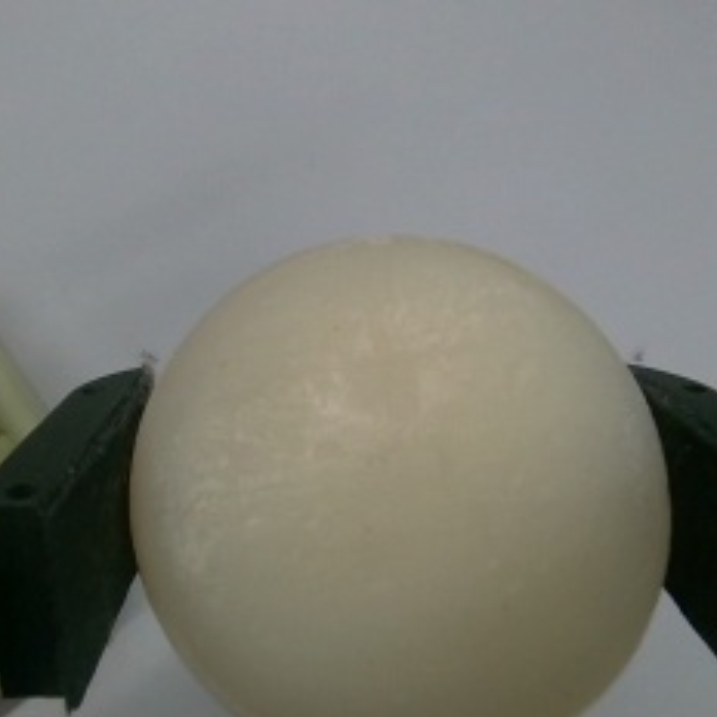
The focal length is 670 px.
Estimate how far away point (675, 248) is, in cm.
23.8
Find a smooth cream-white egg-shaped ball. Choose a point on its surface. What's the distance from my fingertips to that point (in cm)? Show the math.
Where the fingertips would meet: pixel (372, 415), depth ≈ 11.4 cm
Smooth cream-white egg-shaped ball: pixel (403, 502), depth ≈ 6.9 cm
Forward = object depth - fingertip depth = 6.9 - 11.4 = -4.5 cm
Right of the fingertips ≈ -0.1 cm
Down from the fingertips ≈ 0.6 cm
Total distance = sqrt(forward^2 + right^2 + down^2) = sqrt((-4.5)^2 + (-0.1)^2 + 0.6^2) = 4.5 cm
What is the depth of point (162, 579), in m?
0.074
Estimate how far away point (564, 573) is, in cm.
6.9
